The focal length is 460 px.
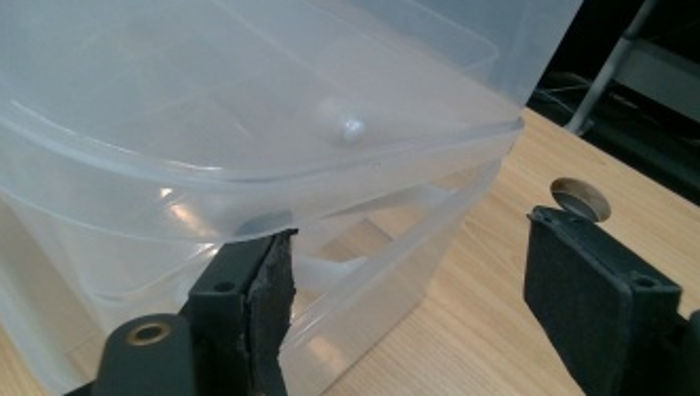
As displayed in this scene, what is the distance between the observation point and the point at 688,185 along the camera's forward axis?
4.952 feet

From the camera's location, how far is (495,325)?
0.852 feet

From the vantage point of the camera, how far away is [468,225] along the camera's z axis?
0.32 meters

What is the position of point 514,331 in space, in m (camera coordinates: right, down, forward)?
(0.095, 0.077, 0.259)

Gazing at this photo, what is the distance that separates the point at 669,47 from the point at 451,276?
1.66m

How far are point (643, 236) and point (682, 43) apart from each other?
1.52 m

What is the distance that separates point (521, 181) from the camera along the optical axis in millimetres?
359

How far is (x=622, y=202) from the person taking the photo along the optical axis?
36.2cm

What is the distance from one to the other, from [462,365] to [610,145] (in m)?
1.65

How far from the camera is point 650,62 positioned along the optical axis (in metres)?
1.37

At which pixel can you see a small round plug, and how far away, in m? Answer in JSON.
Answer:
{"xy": [580, 200], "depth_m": 0.362}

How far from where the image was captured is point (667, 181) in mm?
1512

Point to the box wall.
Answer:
(189,90)

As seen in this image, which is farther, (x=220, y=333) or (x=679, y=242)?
(x=679, y=242)

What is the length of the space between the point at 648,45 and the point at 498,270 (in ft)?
4.73

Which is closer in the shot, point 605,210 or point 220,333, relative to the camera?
point 220,333

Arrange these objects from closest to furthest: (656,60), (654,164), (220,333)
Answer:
(220,333), (656,60), (654,164)

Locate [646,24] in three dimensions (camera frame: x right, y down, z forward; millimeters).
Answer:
(903, -529, 1362)

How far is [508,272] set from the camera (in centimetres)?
29.0
